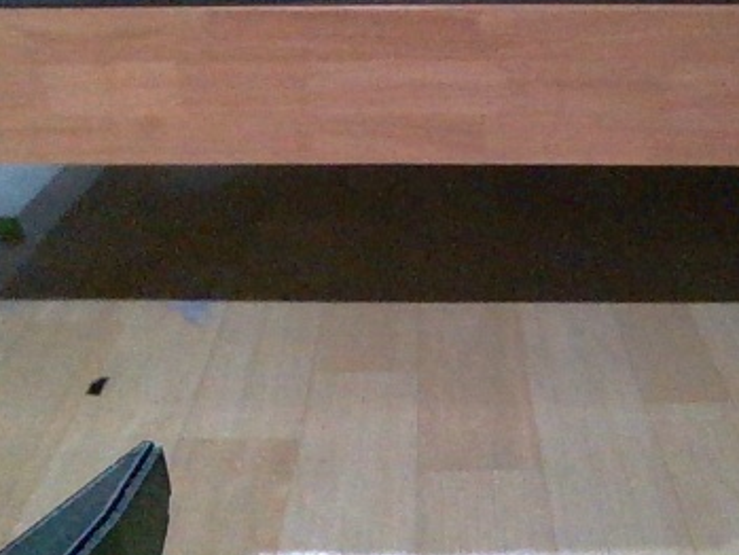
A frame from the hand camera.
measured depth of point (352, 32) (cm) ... 84.0
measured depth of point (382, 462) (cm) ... 87.8
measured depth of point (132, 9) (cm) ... 84.8
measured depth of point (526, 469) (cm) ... 86.0
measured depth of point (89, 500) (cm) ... 9.0
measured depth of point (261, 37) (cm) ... 84.8
